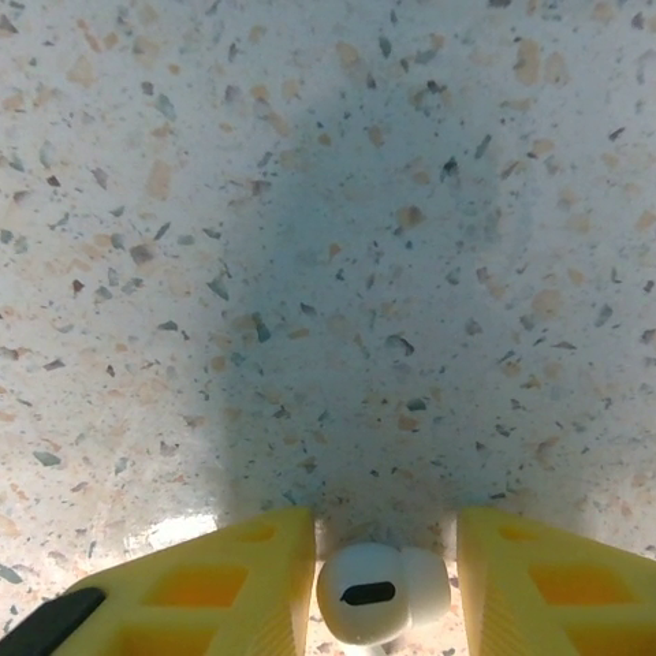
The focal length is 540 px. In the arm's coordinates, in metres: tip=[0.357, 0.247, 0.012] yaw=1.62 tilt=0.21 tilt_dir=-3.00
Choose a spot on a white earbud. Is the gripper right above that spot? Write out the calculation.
White earbud: at (376, 591)
Going straight down, the gripper lands at: (384, 532)
Offset right in the image ~ -0.001 m
Offset up in the image ~ -0.004 m
Image right, in the arm's axes = (cos(yaw), sin(yaw)) = (cos(1.62), sin(1.62)) = (-0.049, 0.999)
Image up, in the arm's axes = (-sin(yaw), cos(yaw)) = (-0.999, -0.049)
Move = offset right * image right + offset up * image up = -0.001 * (-0.049, 0.999) + (-0.004) * (-0.999, -0.049) = (0.004, -0.001) m
New position = tip + move = (0.357, 0.247) + (0.004, -0.001) = (0.361, 0.246) m
Distance to move = sqrt(0.004**2 + (-0.001)**2) = 0.004 m
Lined up (within 0.02 m)? 0.004 < 0.02, so yes
